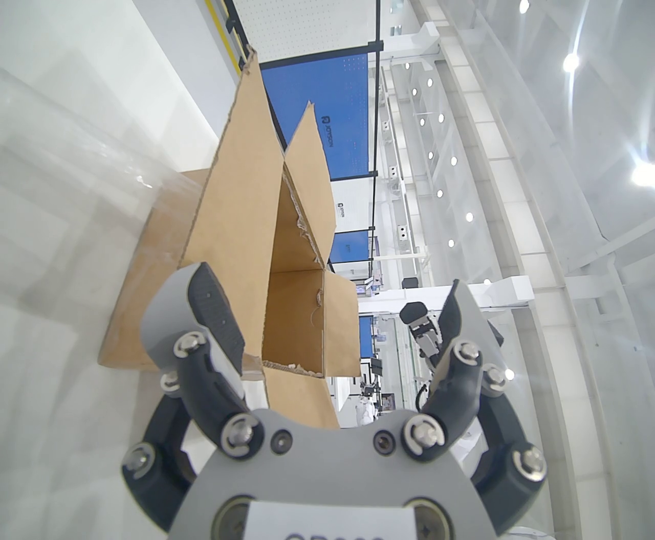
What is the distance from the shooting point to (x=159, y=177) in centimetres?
30.2

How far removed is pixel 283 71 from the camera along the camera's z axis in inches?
81.34

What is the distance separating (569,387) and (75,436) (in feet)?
22.533

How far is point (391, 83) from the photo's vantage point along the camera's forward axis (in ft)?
27.549

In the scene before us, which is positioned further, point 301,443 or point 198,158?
point 198,158

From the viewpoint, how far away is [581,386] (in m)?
4.466

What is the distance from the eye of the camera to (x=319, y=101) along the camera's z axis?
232.1cm

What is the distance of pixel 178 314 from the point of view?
86mm

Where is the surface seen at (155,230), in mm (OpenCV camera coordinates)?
(-211, -46, 280)

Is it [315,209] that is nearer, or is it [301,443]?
[301,443]

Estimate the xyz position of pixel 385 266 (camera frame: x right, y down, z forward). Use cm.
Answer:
(149.1, -11.0, 706.4)

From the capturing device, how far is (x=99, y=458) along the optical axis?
0.660 feet

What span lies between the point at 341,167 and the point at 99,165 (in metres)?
3.126

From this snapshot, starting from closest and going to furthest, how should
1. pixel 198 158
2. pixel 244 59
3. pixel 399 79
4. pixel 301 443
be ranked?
1. pixel 301 443
2. pixel 198 158
3. pixel 244 59
4. pixel 399 79

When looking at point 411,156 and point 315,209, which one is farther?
point 411,156

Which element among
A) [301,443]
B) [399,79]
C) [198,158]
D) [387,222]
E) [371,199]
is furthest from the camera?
[399,79]

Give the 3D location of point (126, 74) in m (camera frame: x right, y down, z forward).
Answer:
(-0.234, -0.220, 0.252)

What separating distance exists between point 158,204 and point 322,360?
0.378m

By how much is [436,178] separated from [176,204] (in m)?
8.784

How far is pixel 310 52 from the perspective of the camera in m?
1.923

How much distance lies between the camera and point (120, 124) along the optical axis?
0.813ft

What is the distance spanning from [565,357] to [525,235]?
2.749 meters

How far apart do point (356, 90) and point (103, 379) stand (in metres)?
2.700
